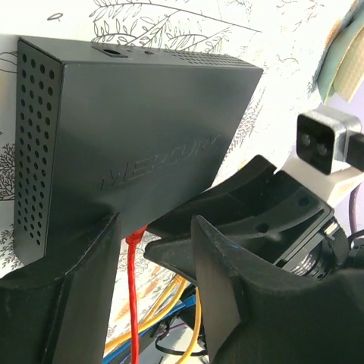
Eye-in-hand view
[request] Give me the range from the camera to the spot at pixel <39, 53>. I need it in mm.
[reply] 84
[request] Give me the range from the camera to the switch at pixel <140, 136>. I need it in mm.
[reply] 129
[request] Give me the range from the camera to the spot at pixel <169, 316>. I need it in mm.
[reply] 558
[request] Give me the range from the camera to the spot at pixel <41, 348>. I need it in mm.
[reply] 56
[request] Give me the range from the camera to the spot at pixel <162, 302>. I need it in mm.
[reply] 468
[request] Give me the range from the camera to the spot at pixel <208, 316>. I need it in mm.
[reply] 97
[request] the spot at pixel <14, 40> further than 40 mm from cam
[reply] Yes
